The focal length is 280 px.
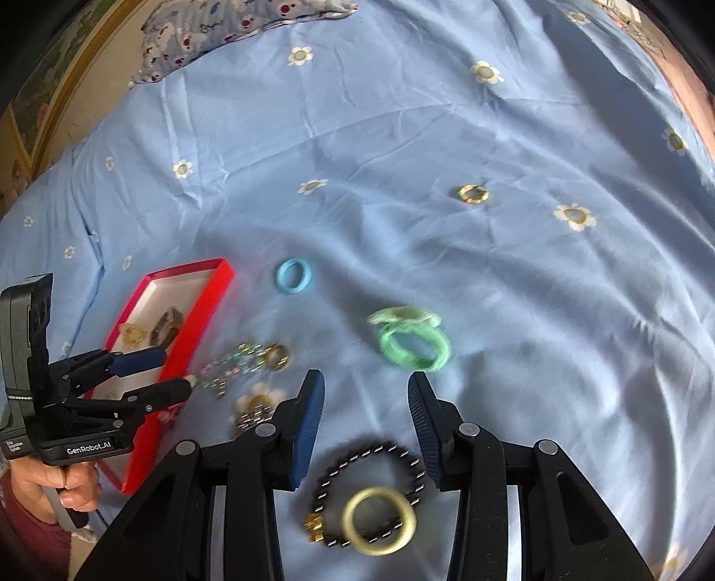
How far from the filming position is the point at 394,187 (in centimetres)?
30.2

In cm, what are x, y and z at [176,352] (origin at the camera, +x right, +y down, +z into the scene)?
(-18.4, 4.5, 22.2)

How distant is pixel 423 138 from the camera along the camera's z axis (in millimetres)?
329

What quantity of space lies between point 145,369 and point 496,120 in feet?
1.69

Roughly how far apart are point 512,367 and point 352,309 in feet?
0.40

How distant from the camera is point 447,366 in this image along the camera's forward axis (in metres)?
0.16

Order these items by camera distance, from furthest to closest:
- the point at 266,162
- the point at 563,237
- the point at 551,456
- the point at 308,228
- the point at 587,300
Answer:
the point at 266,162 → the point at 308,228 → the point at 563,237 → the point at 587,300 → the point at 551,456

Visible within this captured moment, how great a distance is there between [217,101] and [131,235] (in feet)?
1.38

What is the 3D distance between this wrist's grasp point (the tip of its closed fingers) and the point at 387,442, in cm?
4.4

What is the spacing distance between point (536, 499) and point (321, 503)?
11.9 cm

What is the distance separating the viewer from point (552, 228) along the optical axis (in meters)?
0.20

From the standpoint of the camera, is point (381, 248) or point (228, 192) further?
point (228, 192)

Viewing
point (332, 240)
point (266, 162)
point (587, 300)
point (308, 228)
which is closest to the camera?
point (587, 300)

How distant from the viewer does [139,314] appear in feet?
1.10

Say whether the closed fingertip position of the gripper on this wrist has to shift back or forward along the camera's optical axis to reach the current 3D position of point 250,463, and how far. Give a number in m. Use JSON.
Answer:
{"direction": "back", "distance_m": 0.068}

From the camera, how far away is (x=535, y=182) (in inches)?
9.69

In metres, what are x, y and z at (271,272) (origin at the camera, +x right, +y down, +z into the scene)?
(-0.097, -0.036, 0.276)

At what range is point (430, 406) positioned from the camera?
0.296 feet

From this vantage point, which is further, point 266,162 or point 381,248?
point 266,162

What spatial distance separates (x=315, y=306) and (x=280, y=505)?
0.507 ft

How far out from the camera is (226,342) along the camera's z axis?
239 mm

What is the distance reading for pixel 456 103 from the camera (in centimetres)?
31.2

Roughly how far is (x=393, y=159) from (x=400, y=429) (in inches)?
12.99

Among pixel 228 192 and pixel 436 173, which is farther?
pixel 228 192

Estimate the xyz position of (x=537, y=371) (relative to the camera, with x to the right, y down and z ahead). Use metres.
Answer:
(0.100, 0.037, 0.132)

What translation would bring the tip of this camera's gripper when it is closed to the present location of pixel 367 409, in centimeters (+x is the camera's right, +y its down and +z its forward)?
(0.1, 2.6, 3.0)

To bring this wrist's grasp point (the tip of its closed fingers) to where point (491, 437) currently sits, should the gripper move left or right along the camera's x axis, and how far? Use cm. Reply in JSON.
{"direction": "right", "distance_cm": 3.8}
